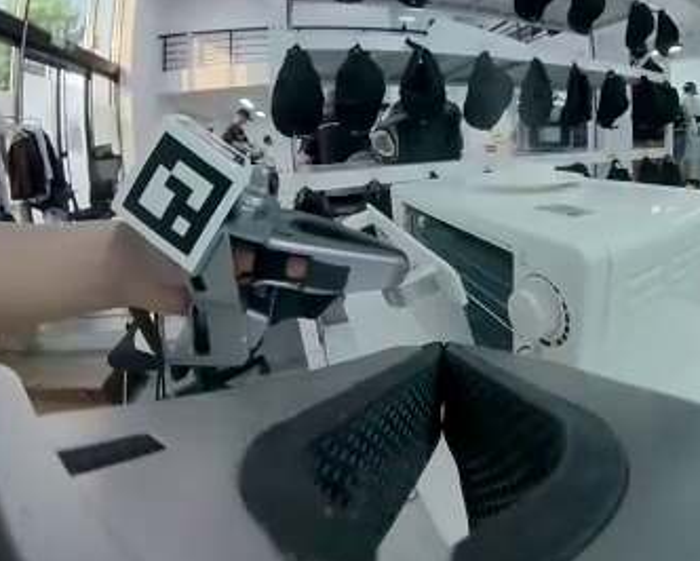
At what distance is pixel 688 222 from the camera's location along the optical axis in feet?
0.54

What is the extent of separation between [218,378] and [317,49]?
1421 mm

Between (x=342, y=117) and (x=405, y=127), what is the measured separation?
10.70 inches

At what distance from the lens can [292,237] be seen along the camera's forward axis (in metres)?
0.20

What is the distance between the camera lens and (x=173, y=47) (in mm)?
5229

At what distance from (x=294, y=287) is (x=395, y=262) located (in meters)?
0.07

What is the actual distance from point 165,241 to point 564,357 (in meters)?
0.26

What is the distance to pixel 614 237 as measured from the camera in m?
0.16

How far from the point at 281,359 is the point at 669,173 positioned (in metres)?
2.39

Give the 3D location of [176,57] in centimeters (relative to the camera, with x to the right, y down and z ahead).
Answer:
(-376.7, -403.5, 533.0)

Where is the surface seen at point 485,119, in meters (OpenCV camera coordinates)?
(0.440, -0.533, 0.904)

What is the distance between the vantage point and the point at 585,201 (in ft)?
0.81

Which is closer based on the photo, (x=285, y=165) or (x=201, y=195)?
(x=201, y=195)

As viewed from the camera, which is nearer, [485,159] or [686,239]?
[686,239]

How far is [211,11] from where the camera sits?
16.370ft

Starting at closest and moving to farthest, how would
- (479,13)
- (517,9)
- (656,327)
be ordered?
(656,327) → (517,9) → (479,13)

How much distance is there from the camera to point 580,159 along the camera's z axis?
1043 mm

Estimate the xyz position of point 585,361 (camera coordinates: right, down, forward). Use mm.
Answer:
(151, 64, 181)

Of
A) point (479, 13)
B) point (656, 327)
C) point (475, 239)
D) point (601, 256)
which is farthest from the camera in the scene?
point (479, 13)

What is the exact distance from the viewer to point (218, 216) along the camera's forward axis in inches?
6.93

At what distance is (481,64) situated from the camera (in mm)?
825

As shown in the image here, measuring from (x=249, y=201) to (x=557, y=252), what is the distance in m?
0.20
